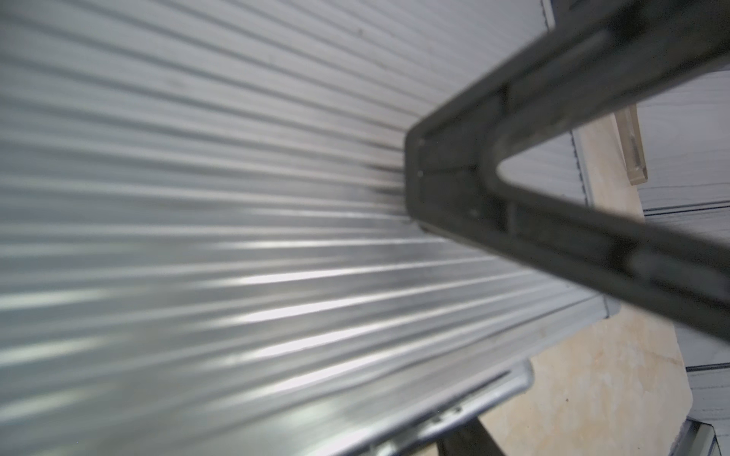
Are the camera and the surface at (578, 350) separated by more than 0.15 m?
yes
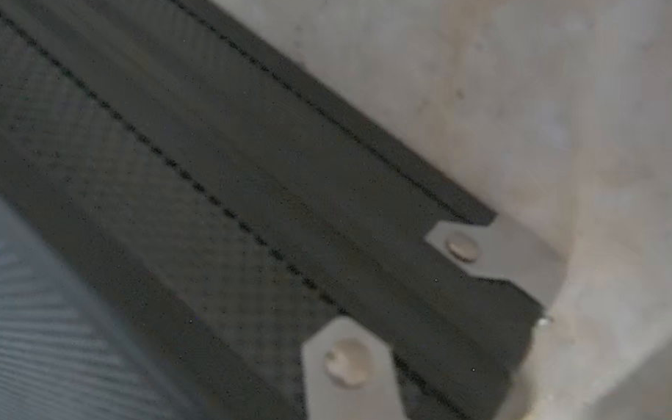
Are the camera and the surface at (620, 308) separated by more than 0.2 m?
no
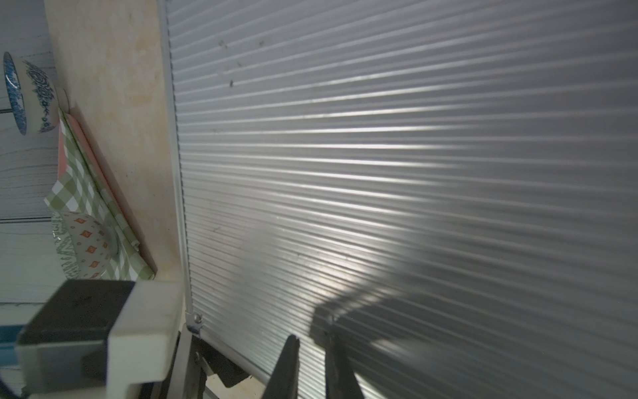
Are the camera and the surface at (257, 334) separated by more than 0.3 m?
no
